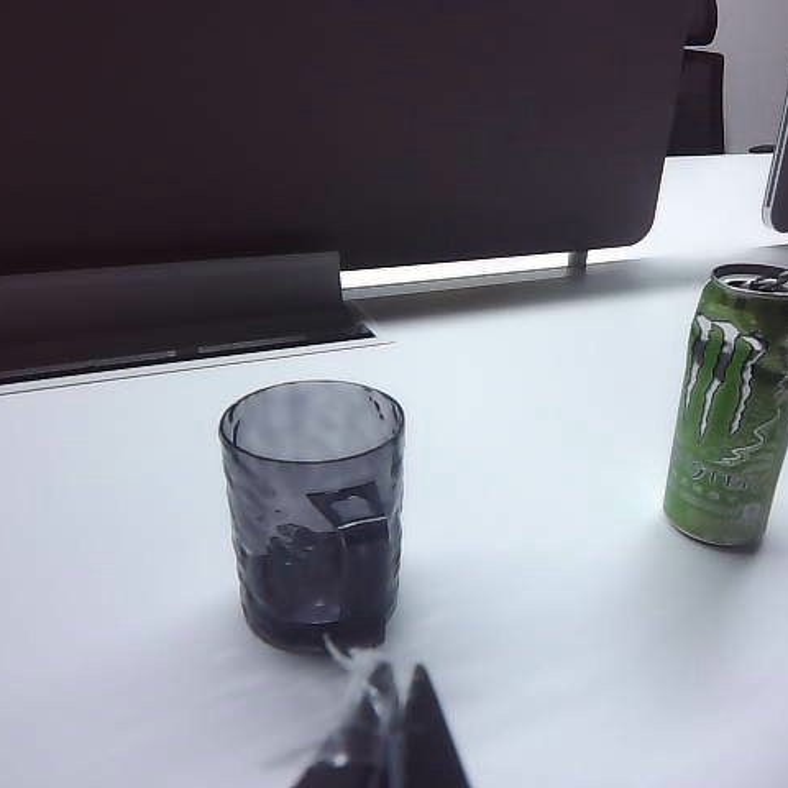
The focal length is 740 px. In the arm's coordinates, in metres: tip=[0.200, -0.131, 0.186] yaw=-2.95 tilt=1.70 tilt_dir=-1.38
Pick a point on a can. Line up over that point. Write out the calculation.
Can: at (757, 319)
Going straight down, the gripper lands: below the picture
Error right in the picture: about 0.138 m
Error up in the picture: about 0.258 m
Picture right, in the arm's axes = (cos(yaw), sin(yaw)) = (cos(-2.95), sin(-2.95)) = (-0.982, -0.190)
Picture up, in the arm's axes = (-sin(yaw), cos(yaw)) = (0.190, -0.982)
Move = error right * picture right + error up * picture up = 0.138 * (-0.982, -0.190) + 0.258 * (0.190, -0.982) = (-0.086, -0.280) m
New position = tip + move = (0.200, -0.131) + (-0.086, -0.280) = (0.114, -0.411) m
Distance to move = sqrt((-0.086)^2 + (-0.280)^2) = 0.293 m
Lined up to begin with (within 0.02 m)? 0.293 >= 0.02, so no
